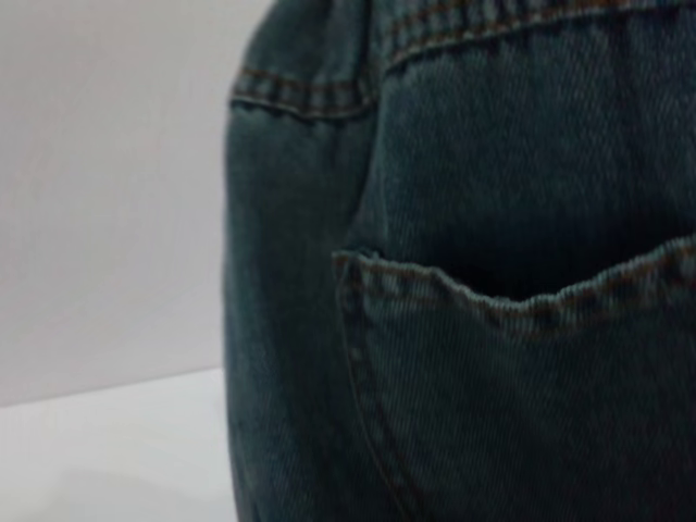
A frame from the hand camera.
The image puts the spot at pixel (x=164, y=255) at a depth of 16.2 in.
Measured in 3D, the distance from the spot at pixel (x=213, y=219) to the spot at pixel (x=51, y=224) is 4.3 in.
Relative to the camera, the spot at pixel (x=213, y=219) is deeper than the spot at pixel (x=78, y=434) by 2.5 in.
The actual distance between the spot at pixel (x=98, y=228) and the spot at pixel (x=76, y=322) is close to 2.2 in.
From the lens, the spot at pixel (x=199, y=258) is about 17.1 in away.
